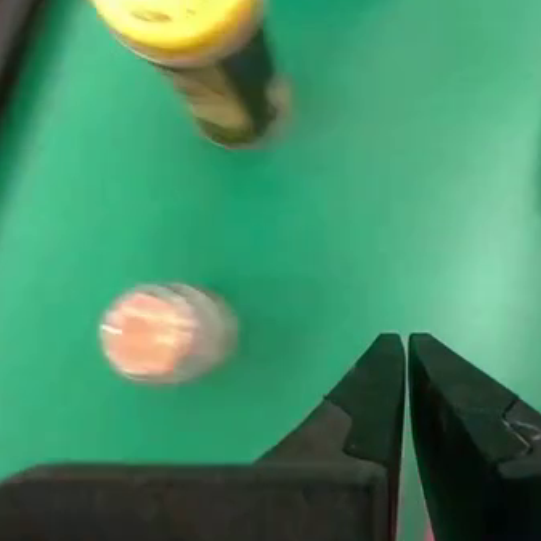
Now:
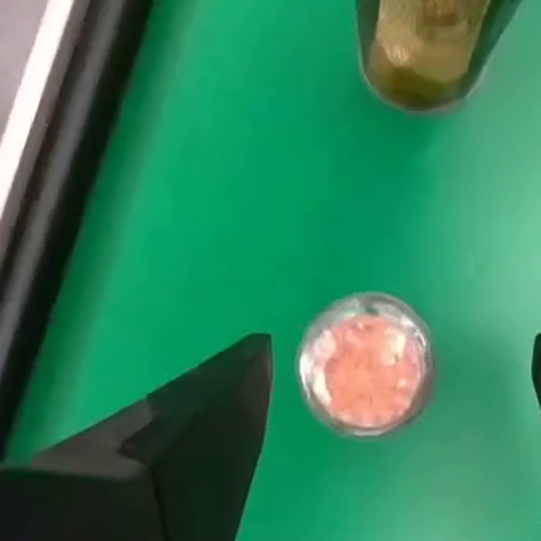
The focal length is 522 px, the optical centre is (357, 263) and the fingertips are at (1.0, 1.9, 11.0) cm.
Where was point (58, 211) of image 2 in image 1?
out of view
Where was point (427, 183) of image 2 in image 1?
[241, 199]
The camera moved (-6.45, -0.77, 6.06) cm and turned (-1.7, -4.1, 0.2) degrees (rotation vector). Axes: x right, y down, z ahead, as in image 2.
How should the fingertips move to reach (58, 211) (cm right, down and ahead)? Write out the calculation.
In image 1: out of view, so can't triangulate
Estimated depth ≈ 19.2 cm
Right of the camera = (x - centre x) × depth / focal length = (58 - 357) × 19.2 / 522 = -11.0 cm
Down from the camera = (y - centre y) × depth / focal length = (211 - 263) × 19.2 / 522 = -1.9 cm
Offset = (right, down, depth) - fingertips = (-11.0, -1.9, 19.2) - (1.0, 1.9, 11.0) = (-12.0, -3.8, 8.2) cm
Between the fingers? no
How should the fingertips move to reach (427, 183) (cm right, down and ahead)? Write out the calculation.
In image 1: (241, 199)
Lens distortion: small
Corrected for the turn = (241, 199) rotated by (1.7, 4.1, -0.2) degrees = (279, 185)
Shift in x = 279 - 427 = -148 px
Pixels from centre = 279 - 357 = -78 px
Depth = (focal length × move right - pixels from centre × move ahead) / shift = (522 × (-6.45) - (-78) × 6.06) / (-148) = (-3366.9 - (-472.68)) / (-148) = -2894.22 / (-148) = 19.6 cm
Right of the camera = (x - centre x) × depth / focal length = (427 - 357) × 19.6 / 522 = 2.6 cm
Down from the camera = (y - centre y) × depth / focal length = (183 - 263) × 19.6 / 522 = -3.0 cm
Offset = (right, down, depth) - fingertips = (2.6, -3.0, 19.6) - (1.0, 1.9, 11.0) = (1.6, -4.9, 8.6) cm
Between the fingers? no
